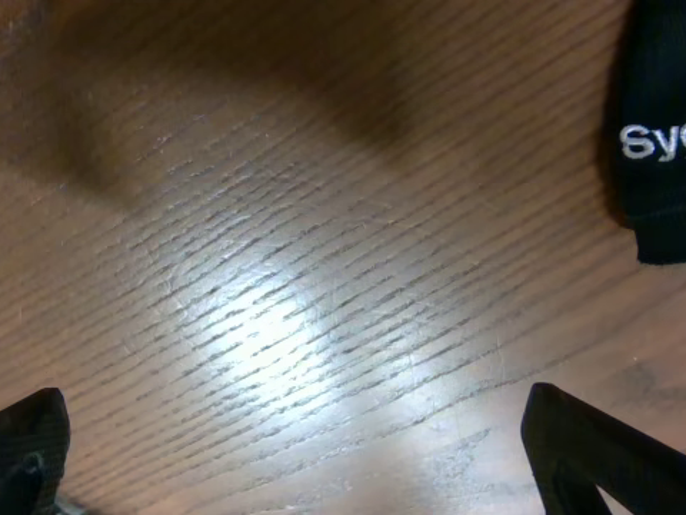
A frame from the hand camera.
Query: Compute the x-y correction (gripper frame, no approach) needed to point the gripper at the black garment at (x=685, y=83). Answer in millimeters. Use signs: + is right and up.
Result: (102, 62)
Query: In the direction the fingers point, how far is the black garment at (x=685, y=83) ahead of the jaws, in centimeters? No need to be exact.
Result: 6
